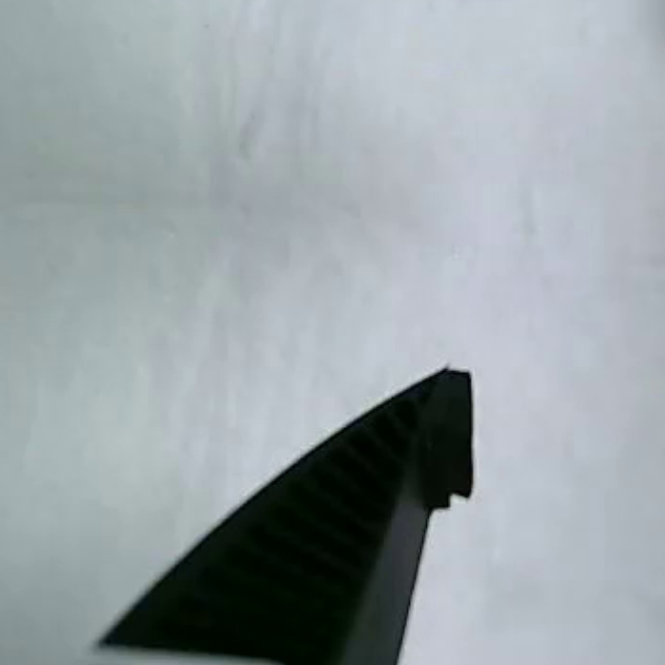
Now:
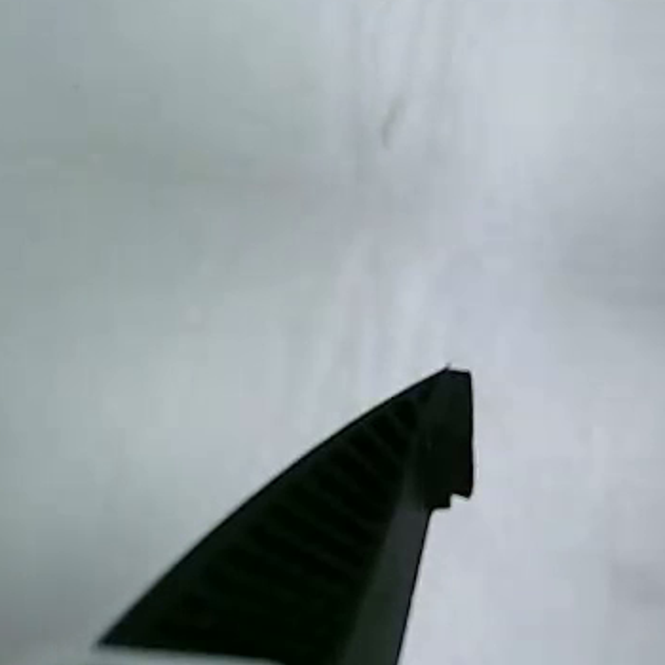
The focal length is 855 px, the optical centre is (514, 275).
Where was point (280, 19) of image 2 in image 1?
[135, 28]
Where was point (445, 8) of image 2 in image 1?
[302, 14]
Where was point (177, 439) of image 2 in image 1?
[41, 456]
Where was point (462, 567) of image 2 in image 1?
hidden
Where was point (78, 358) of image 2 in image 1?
out of view
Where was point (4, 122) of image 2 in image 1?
out of view
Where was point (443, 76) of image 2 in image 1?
[302, 82]
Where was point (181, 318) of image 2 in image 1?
[41, 332]
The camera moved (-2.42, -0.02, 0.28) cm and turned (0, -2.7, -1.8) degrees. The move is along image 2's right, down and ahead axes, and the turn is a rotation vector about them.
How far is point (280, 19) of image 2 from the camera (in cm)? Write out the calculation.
Match in image 1: (135, 28)
Lens distortion: small
Without the rotation = (135, 28) rotated by (0, 2.7, 1.8) degrees = (190, 22)
Parallax in x = 190 - 280 = -90 px
Pixels from centre = 190 - 514 = -324 px
Depth = (focal length * move right - pixels from centre * move ahead) / parallax = (855 * (-2.42) - (-324) * 0.28) / (-90) = (-2069.1 - (-90.72)) / (-90) = -1978.38 / (-90) = 22.0 cm
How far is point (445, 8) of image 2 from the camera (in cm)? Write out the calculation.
Match in image 1: (302, 14)
Lens distortion: small
Without the rotation = (302, 14) rotated by (0, 2.7, 1.8) degrees = (352, 11)
Parallax in x = 352 - 445 = -93 px
Pixels from centre = 352 - 514 = -162 px
Depth = (focal length * move right - pixels from centre * move ahead) / parallax = (855 * (-2.42) - (-162) * 0.28) / (-93) = (-2069.1 - (-45.36)) / (-93) = -2023.74 / (-93) = 21.8 cm
